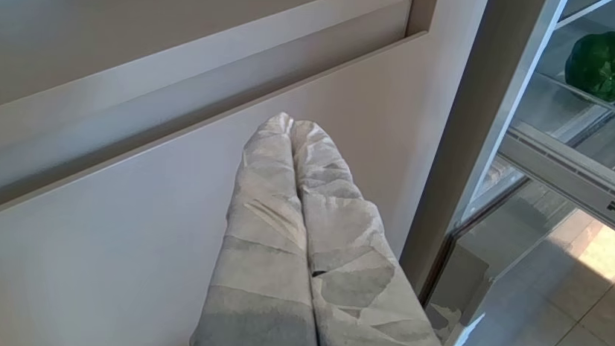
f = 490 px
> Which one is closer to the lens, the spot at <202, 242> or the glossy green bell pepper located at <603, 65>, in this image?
I'd say the spot at <202, 242>.
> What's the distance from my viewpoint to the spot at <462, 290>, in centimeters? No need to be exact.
Depth: 58cm.
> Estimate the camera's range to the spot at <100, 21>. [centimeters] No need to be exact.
22cm, roughly.
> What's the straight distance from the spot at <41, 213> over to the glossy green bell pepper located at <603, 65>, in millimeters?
Estimated: 651mm.
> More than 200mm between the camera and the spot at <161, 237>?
Yes.
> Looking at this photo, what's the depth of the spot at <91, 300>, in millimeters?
I'd estimate 279mm.
